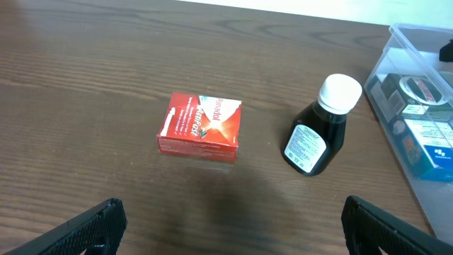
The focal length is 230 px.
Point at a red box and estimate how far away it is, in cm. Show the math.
Location: (199, 134)
Endpoints: (164, 121), (237, 131)
Size in pixels = √((237 − 164)² + (131 − 121)²) = 74 px
Real size ≈ 7.9 cm
Distance = focal length × real size ÷ size in pixels = 230 × 7.9 ÷ 74 = 24.6 cm
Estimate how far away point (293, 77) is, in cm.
37.7
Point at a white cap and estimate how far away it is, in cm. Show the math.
Location: (340, 92)
Endpoints: (330, 112), (348, 77)
Size in pixels = √((348 − 330)² + (112 − 77)²) = 39 px
Real size ≈ 3.3 cm
Distance = focal length × real size ÷ size in pixels = 230 × 3.3 ÷ 39 = 19.5 cm
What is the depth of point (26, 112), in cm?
28.0
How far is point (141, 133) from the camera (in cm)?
27.5
